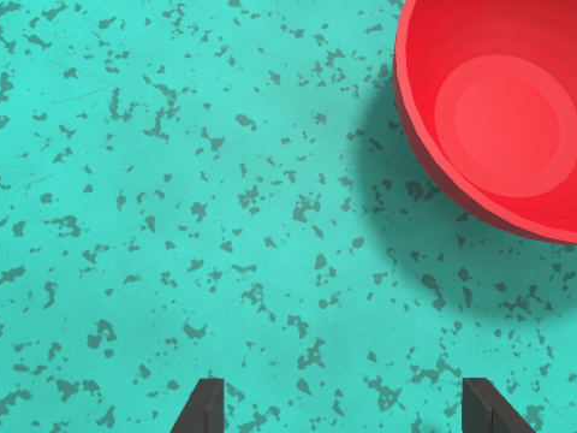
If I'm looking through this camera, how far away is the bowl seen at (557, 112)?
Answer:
I'd say 8.2 inches.
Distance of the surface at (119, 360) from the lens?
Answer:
It's roughly 6.9 inches from the lens.
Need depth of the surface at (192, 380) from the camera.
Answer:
Close to 6.9 inches.
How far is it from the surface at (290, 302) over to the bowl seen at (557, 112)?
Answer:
They're about 4.9 inches apart.
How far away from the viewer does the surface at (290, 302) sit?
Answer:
7.3 inches.
